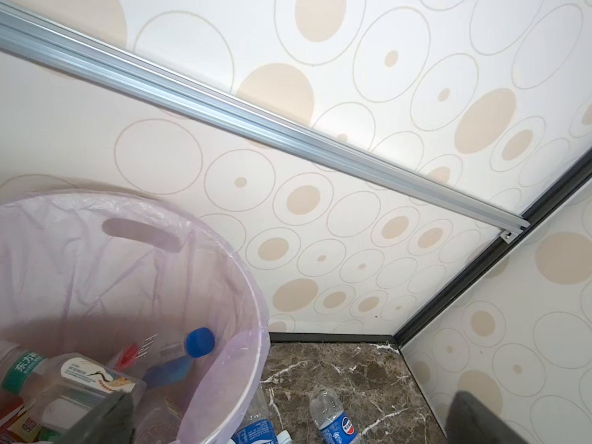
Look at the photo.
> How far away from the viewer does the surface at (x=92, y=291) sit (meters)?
Approx. 0.391 meters
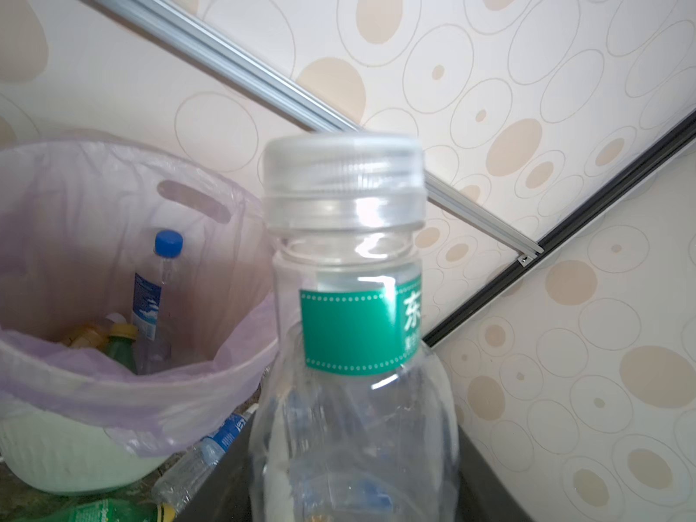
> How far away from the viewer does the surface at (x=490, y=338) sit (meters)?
Approx. 0.815 meters
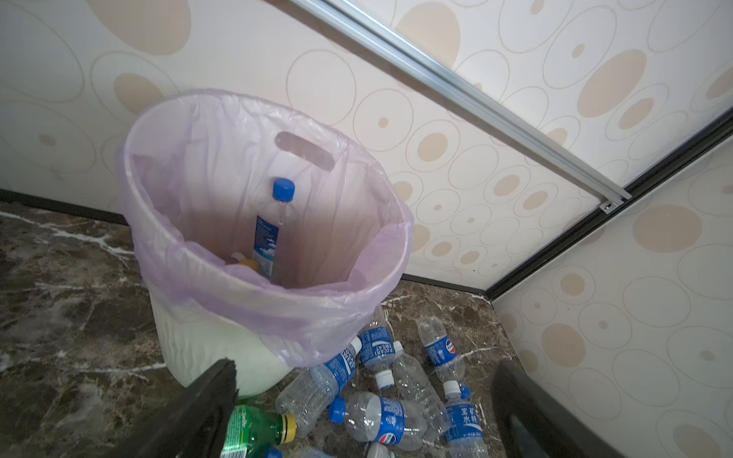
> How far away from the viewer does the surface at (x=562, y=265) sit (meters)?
Approx. 0.740 meters
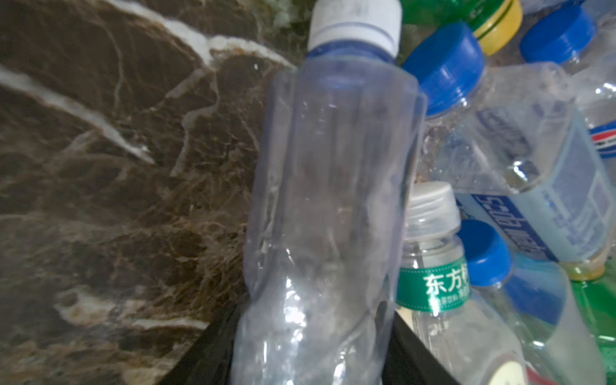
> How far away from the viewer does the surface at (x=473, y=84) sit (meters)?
Approx. 0.088 meters
